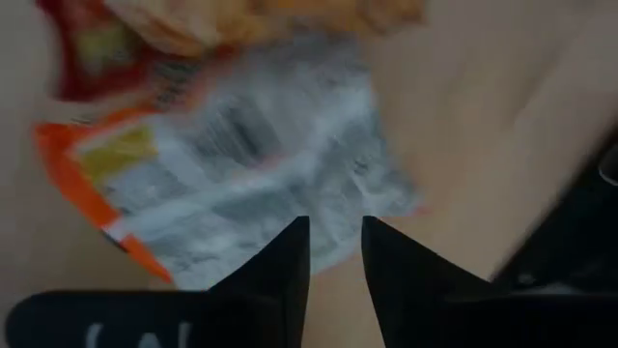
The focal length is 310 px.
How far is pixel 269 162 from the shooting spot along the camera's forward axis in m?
0.133

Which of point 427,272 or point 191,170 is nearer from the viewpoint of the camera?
point 427,272

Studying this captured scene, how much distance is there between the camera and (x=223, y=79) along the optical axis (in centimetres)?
11.8

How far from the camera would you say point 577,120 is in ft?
0.551

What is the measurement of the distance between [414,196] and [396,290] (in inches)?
4.27

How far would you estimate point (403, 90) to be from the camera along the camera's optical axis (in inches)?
5.88

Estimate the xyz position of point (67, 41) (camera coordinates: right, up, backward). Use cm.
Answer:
(-9.5, 5.3, -12.0)

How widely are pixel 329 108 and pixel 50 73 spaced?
0.381ft

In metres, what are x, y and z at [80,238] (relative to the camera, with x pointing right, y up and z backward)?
(-0.123, -0.033, -0.164)

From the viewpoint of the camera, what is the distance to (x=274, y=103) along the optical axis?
0.409ft

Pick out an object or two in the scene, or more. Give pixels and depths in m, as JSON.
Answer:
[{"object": "orange-and-white packet", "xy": [241, 155], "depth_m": 0.128}]

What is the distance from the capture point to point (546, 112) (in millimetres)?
164

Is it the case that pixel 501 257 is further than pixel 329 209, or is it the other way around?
pixel 501 257

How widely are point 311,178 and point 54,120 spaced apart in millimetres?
117

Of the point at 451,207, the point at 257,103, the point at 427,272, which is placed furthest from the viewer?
the point at 451,207

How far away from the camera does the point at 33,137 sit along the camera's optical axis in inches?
5.49

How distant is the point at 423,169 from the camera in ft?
0.552

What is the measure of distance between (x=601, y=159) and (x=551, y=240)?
5.7 centimetres
